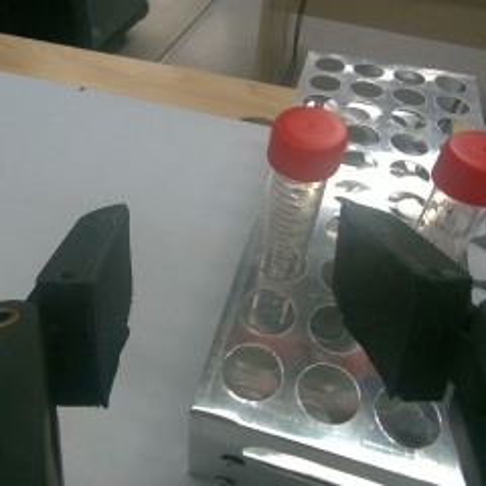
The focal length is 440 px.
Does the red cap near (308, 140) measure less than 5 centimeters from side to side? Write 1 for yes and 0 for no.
1
